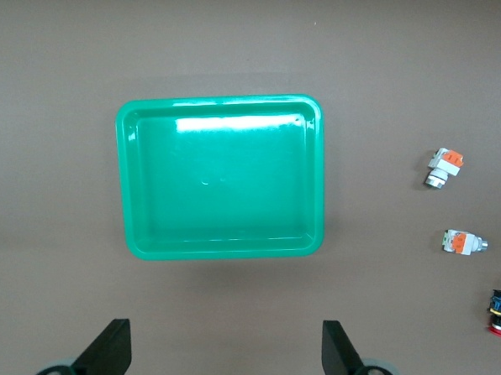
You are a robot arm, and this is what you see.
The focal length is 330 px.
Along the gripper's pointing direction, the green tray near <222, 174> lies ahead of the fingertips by 40cm.
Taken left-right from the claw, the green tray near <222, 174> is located 3cm left.
